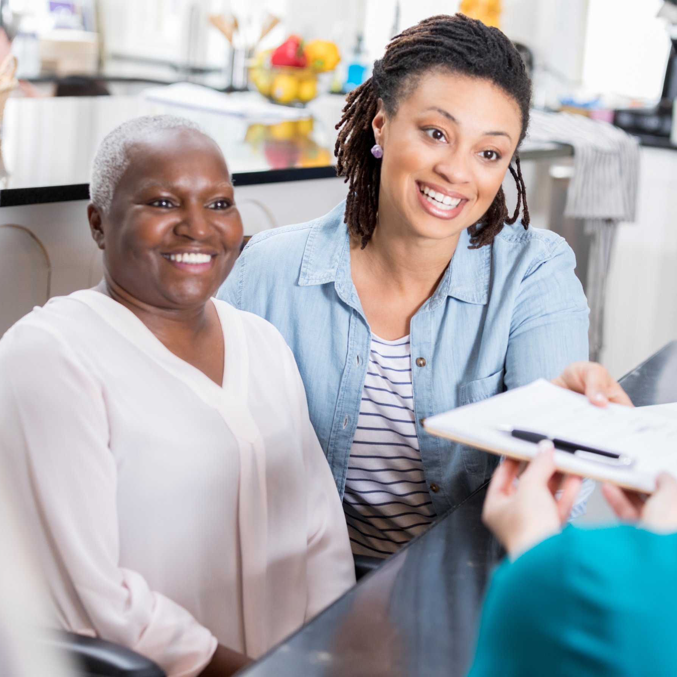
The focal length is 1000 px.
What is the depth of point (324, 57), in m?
3.732
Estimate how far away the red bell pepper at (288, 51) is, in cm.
374.4
